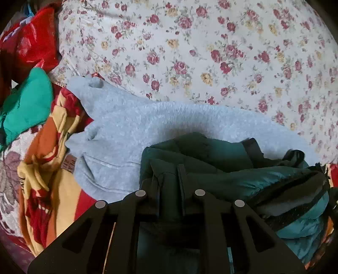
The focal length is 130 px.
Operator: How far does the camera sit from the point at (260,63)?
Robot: approximately 0.184 metres
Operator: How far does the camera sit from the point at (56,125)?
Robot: approximately 0.204 metres
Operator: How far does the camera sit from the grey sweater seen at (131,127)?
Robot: approximately 0.230 metres
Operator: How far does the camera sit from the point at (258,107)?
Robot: approximately 0.226 metres
